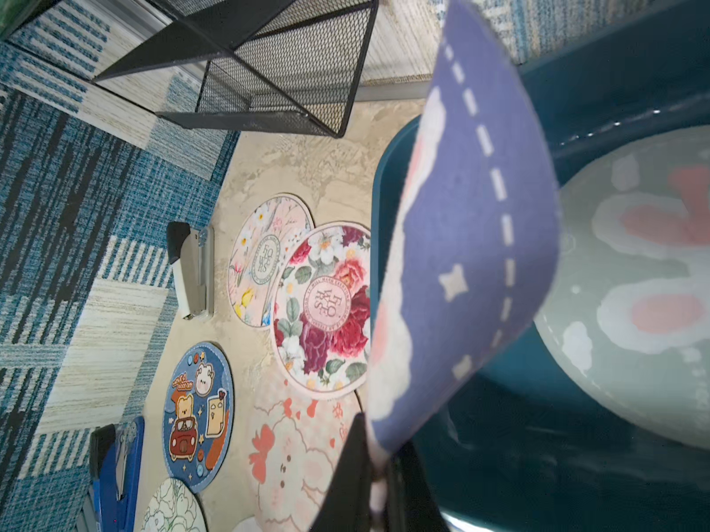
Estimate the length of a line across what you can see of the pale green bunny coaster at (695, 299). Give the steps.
Real span: about 17.7 cm
Edge pixels: (672, 131), (672, 438)
Span in the image = 438 - 131 = 307 px
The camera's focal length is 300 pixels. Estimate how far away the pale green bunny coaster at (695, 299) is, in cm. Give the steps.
Distance = focal length * real span / span in the image = 300 * 17.7 / 307 = 17.3 cm
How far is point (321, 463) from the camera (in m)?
0.298
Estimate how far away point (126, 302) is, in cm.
53.7
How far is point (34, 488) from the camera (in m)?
0.504
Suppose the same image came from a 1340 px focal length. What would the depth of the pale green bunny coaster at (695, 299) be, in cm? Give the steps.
Distance = focal length * real span / span in the image = 1340 * 17.7 / 307 = 77.3 cm
